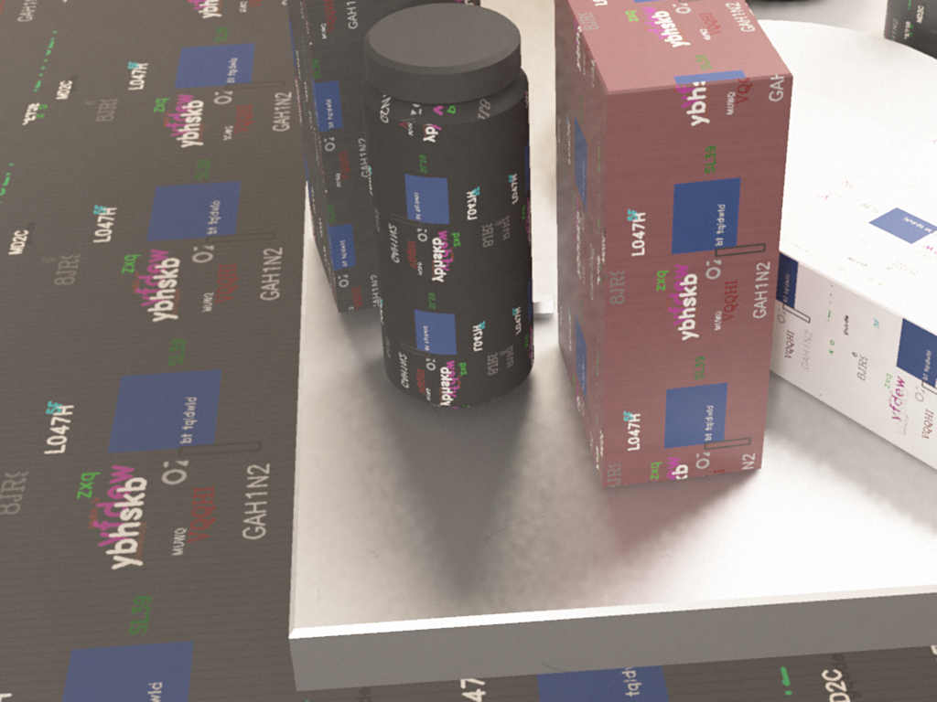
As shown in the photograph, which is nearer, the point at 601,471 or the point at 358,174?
the point at 601,471

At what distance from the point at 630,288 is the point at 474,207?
0.070 metres

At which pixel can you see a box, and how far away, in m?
[668,229], 0.551 m

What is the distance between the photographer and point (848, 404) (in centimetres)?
63.8

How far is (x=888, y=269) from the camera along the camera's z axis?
24.44 inches

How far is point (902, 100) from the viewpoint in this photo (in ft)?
2.705

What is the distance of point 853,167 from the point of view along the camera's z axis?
2.580 ft

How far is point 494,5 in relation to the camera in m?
0.960

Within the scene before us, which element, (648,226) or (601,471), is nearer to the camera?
(648,226)

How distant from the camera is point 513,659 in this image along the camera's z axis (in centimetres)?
57.4

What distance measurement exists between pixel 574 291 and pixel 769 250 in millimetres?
92

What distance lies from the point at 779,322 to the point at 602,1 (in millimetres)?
153

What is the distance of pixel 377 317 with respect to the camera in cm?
70.9

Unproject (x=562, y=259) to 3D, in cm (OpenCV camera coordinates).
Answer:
(3.6, -3.6, 65.0)

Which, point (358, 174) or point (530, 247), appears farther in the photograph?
point (358, 174)

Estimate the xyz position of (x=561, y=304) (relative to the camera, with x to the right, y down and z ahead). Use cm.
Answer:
(3.7, -1.8, 66.6)

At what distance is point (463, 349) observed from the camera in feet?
2.074

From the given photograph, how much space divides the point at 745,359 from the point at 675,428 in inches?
1.43
